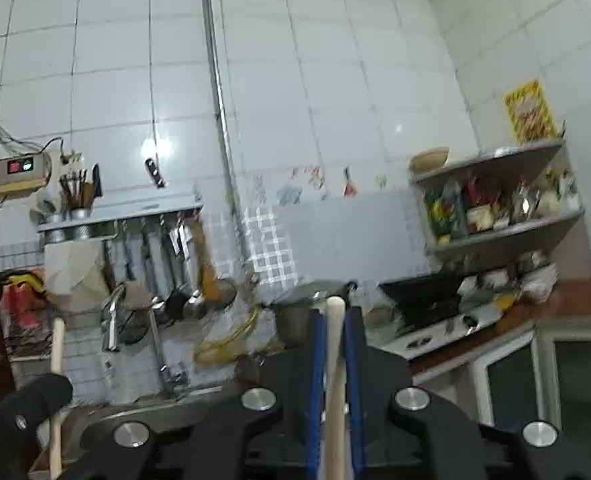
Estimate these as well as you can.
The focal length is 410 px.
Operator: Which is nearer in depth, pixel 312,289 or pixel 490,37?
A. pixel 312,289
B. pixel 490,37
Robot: A.
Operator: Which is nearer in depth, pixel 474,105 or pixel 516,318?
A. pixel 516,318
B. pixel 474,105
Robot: A.
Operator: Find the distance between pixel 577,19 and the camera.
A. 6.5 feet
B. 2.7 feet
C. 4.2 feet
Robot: C.
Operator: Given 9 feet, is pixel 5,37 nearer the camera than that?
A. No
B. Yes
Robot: B.
